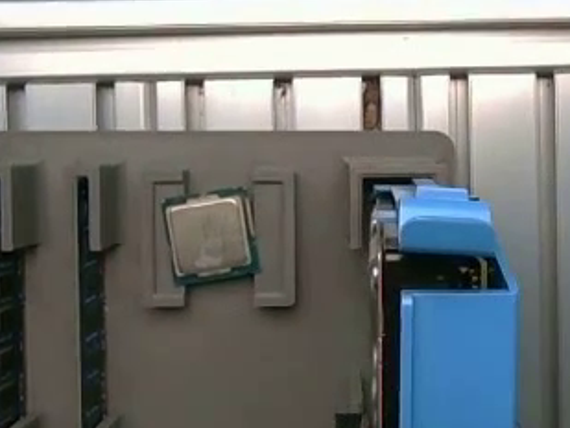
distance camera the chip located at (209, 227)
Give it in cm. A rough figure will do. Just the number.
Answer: 31
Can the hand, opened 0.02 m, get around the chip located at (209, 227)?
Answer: Nope
